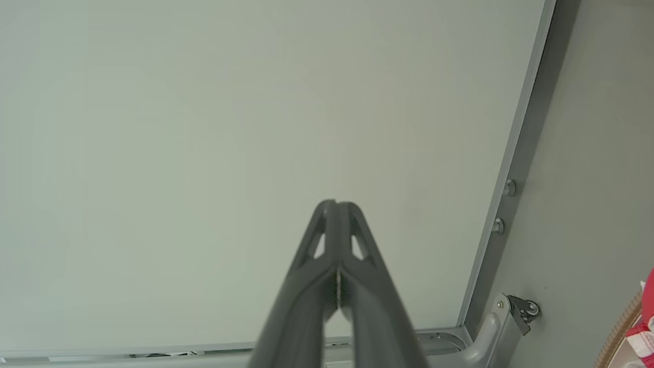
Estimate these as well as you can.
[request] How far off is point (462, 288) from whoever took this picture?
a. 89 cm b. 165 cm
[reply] a. 89 cm
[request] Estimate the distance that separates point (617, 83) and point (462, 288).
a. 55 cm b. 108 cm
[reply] a. 55 cm
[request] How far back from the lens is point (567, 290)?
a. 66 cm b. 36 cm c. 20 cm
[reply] a. 66 cm
